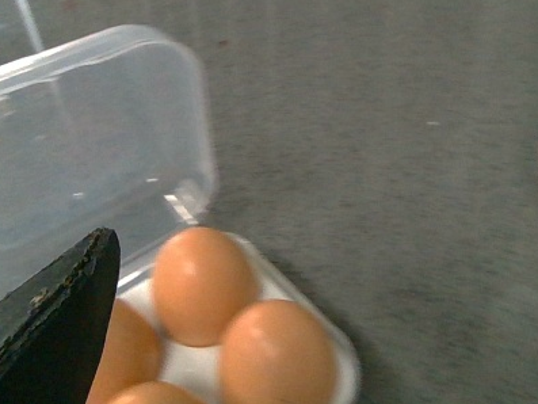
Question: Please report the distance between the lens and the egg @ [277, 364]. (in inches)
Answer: Somewhere near 6.8 in.

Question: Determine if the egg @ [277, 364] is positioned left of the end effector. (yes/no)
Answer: yes

